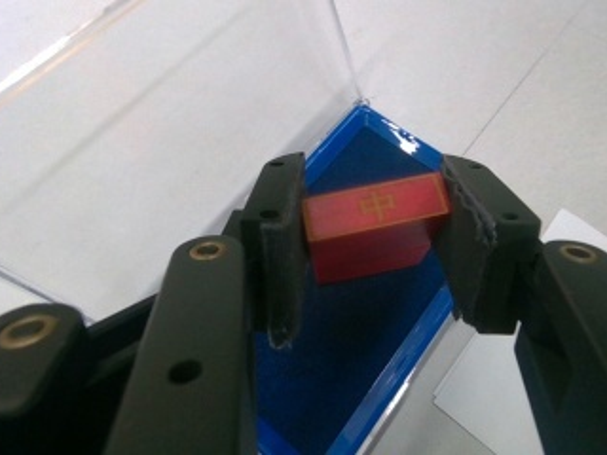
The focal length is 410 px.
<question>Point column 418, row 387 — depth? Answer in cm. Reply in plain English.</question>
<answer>Seen from the camera, point column 418, row 387 lies at a depth of 15.2 cm.</answer>
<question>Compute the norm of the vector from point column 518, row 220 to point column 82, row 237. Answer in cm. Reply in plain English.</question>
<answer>The distance from point column 518, row 220 to point column 82, row 237 is 17.5 cm.</answer>
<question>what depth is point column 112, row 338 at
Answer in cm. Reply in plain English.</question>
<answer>Seen from the camera, point column 112, row 338 lies at a depth of 7.5 cm.</answer>
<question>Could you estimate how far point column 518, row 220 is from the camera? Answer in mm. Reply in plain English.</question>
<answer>In camera coordinates, point column 518, row 220 has a depth of 76 mm.</answer>
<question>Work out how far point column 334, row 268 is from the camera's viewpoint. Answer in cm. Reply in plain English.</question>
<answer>Seen from the camera, point column 334, row 268 lies at a depth of 11.3 cm.</answer>
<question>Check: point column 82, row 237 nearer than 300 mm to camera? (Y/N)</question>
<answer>Y</answer>
